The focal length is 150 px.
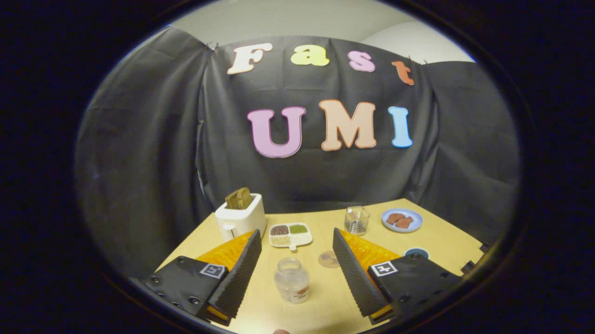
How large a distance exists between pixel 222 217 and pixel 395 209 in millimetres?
719

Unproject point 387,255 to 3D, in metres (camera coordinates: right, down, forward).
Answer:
(0.063, 0.071, 0.084)

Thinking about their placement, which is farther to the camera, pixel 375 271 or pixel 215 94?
pixel 215 94

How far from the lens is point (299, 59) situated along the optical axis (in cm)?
68.4

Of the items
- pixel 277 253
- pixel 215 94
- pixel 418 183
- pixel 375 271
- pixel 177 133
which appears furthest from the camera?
pixel 418 183

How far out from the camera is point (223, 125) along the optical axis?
2.392 ft

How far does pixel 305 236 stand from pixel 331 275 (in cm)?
20.2

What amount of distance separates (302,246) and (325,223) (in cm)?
16.9

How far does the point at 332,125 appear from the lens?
75.9cm

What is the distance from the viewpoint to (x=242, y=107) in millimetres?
724

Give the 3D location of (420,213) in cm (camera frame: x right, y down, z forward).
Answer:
(60.0, 23.7, 57.4)

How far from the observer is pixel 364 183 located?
2.712 ft

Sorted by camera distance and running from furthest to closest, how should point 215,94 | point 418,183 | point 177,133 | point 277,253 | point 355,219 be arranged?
point 418,183
point 215,94
point 177,133
point 355,219
point 277,253

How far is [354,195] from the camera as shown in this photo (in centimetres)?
83.5

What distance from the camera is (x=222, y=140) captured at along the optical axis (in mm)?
747

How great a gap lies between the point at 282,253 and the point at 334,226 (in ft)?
0.805

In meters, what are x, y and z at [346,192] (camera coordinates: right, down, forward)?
(0.245, 0.128, 0.829)

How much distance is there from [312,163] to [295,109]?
34.2cm

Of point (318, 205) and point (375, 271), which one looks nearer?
point (375, 271)

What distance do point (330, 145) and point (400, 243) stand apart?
622mm

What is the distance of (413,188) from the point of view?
852mm

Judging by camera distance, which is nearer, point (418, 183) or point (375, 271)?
point (375, 271)

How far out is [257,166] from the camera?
2.574 feet
